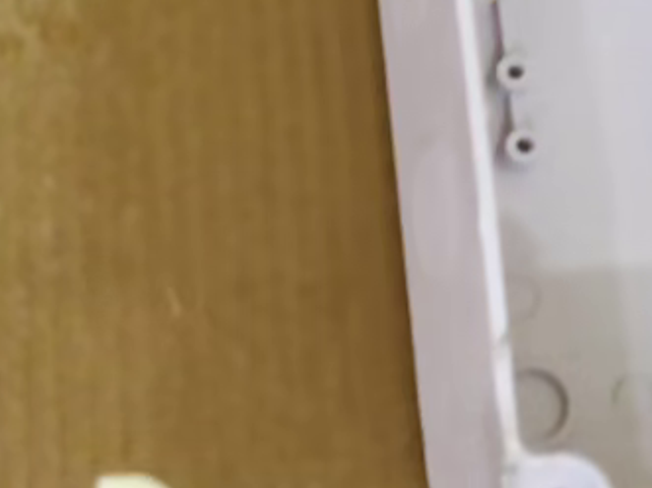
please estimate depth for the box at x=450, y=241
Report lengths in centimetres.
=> 20cm
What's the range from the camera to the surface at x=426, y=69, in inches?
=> 8in
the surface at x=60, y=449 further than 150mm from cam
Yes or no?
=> Yes
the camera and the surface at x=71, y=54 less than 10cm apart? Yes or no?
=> No
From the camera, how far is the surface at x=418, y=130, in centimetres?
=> 22cm
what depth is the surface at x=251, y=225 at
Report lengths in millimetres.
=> 237mm
